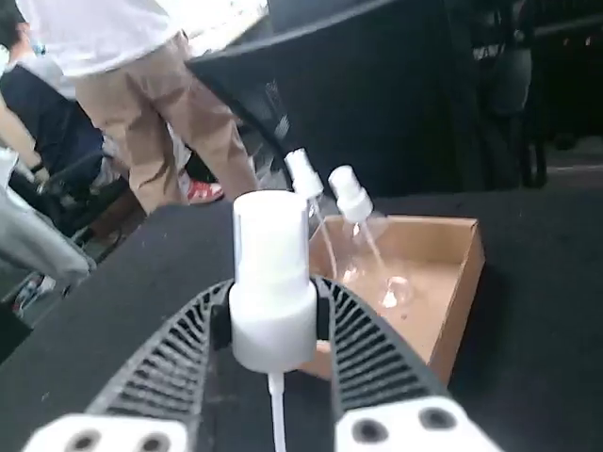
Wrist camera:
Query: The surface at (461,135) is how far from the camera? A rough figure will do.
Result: 644 mm.
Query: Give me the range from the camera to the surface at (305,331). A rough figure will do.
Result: 121 mm.
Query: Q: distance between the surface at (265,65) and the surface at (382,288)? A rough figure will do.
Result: 388 mm.
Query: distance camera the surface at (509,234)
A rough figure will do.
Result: 387 mm.
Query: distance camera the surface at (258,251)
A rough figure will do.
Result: 111 mm.
